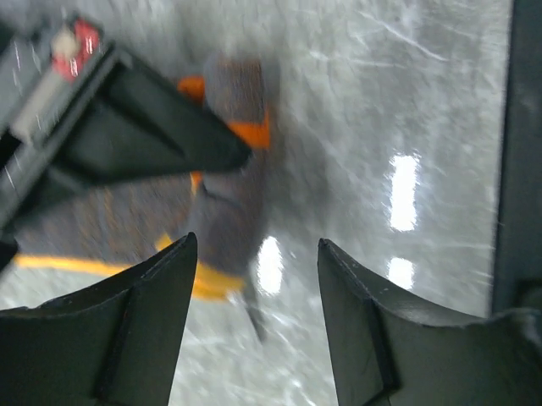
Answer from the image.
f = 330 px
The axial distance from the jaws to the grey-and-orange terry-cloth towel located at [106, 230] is 5.0 cm.
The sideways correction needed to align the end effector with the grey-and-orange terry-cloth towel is 10.9 cm left.
